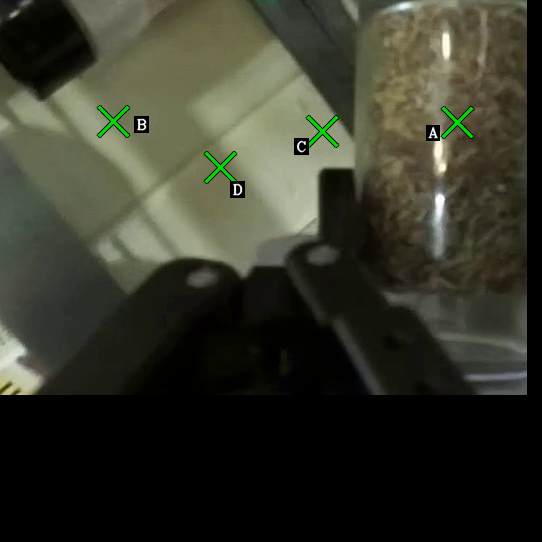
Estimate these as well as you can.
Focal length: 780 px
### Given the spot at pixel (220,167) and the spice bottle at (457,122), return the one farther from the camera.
the spot at pixel (220,167)

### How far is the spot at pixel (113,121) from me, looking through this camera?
approx. 27.6cm

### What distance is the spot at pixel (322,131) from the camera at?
approx. 30.0cm

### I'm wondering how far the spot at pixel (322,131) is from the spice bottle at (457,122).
approx. 15.5cm

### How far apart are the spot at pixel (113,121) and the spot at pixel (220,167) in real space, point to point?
approx. 4.2cm

